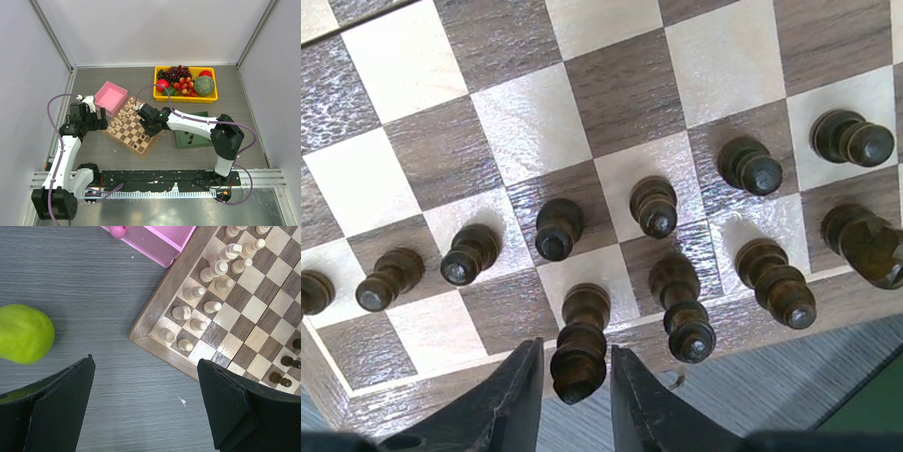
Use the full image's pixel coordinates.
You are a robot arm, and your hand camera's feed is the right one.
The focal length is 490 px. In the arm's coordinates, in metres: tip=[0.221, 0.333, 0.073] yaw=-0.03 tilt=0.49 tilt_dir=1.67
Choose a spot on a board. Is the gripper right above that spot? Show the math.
Board: at (433, 150)
Where the gripper would land: (574, 357)
Offset right in the image ≈ -0.049 m
Offset up in the image ≈ 0.059 m
Image right, in the arm's axes = (cos(yaw), sin(yaw)) = (cos(-0.03), sin(-0.03)) = (1.000, -0.030)
Image up, in the arm's axes = (-sin(yaw), cos(yaw)) = (0.030, 1.000)
Move = offset right × image right + offset up × image up = -0.049 × (1.000, -0.030) + 0.059 × (0.030, 1.000) = (-0.047, 0.060) m
Target = tip + move = (0.221, 0.333) + (-0.047, 0.060) = (0.174, 0.393) m
Length of the move = √((-0.047)² + 0.060²) = 0.076 m
Lined up (within 0.02 m)? 0.076 ≥ 0.02, so no
